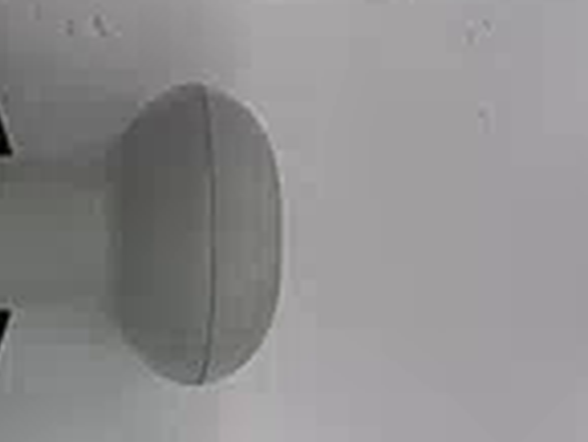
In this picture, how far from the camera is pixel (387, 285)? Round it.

31 cm

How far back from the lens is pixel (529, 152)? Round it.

36 cm

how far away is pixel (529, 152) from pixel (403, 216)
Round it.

8 cm

